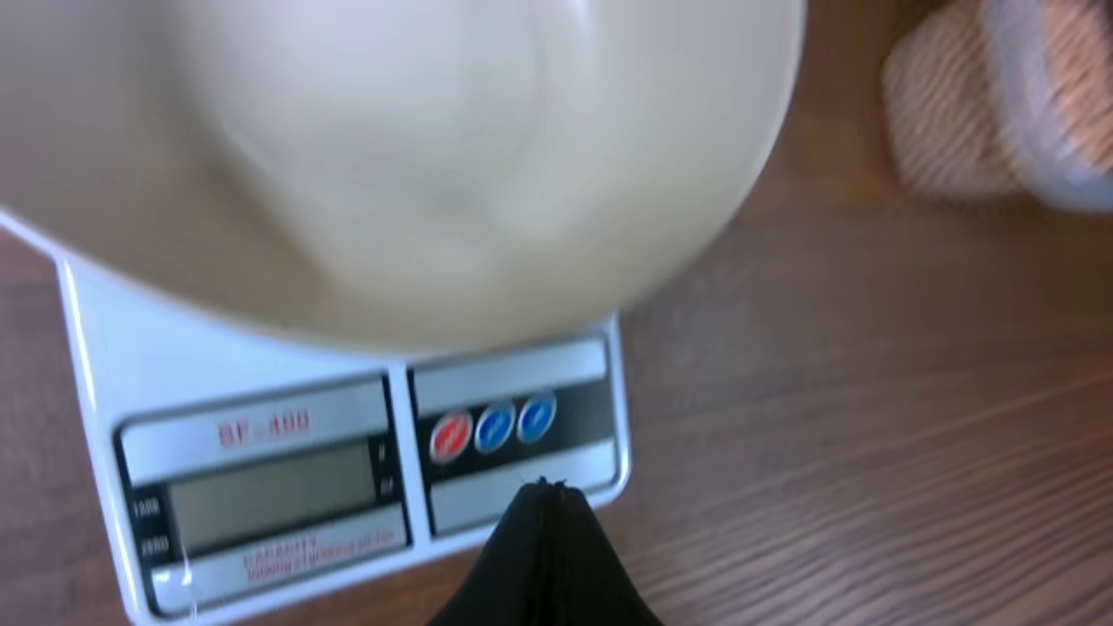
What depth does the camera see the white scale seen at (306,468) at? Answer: About 15.7 centimetres
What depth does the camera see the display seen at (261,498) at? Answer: About 15.3 centimetres
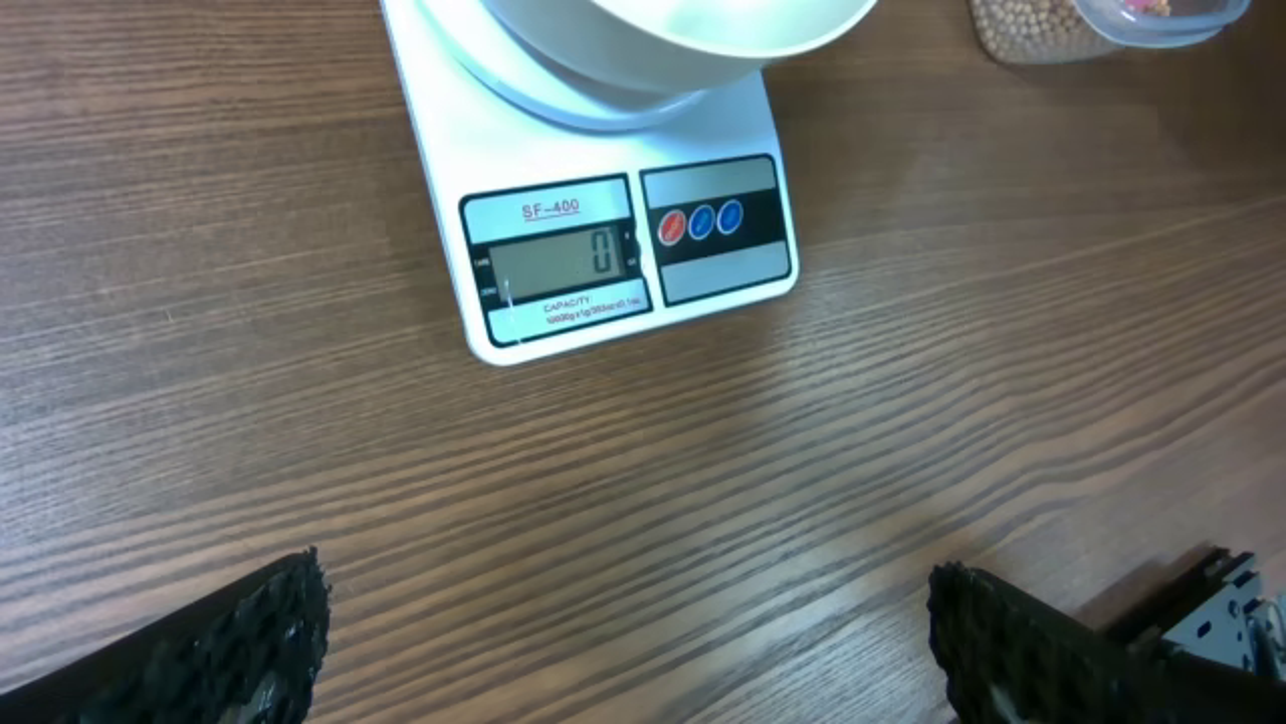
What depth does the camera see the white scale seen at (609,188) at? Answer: About 25.2 centimetres
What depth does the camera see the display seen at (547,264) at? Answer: About 24.2 centimetres
